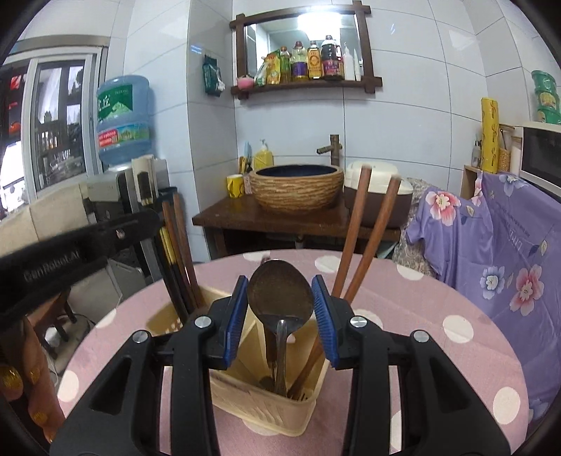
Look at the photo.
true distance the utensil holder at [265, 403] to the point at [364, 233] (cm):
62.4
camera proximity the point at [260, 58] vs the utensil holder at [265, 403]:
utensil holder at [265, 403]
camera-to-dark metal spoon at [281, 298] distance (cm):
12.5
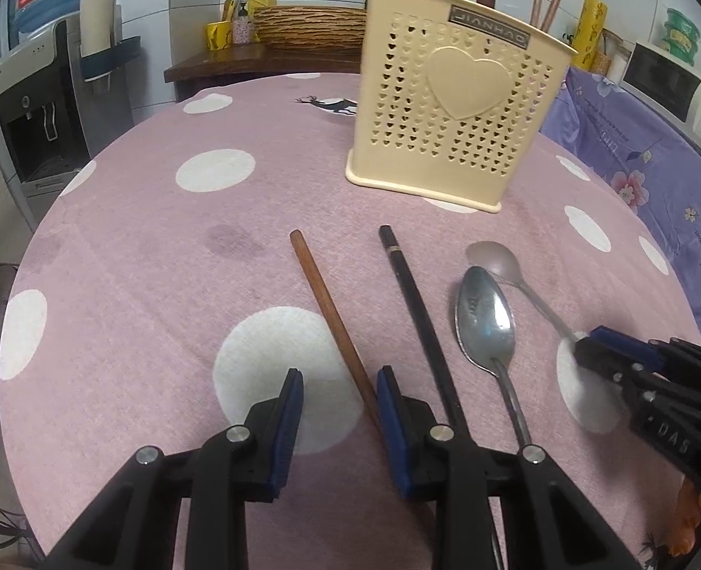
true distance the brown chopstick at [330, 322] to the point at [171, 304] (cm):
8.6
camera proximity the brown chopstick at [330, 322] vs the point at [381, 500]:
point at [381, 500]
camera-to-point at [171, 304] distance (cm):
14.4
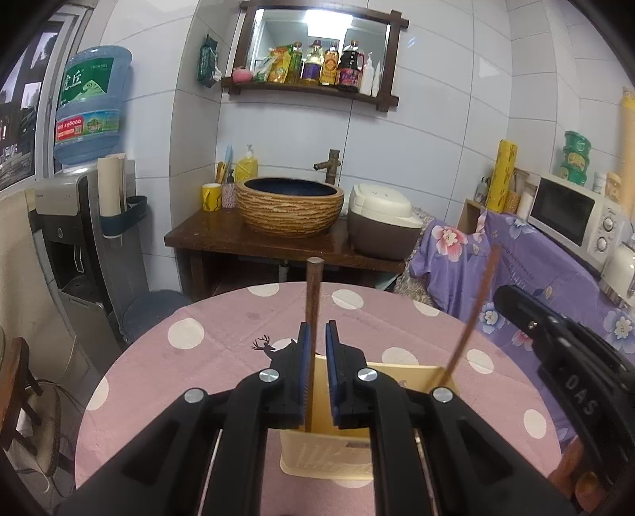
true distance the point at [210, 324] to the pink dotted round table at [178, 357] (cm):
9.1
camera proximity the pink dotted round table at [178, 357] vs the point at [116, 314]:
pink dotted round table at [178, 357]
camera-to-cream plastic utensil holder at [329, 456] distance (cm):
14.9
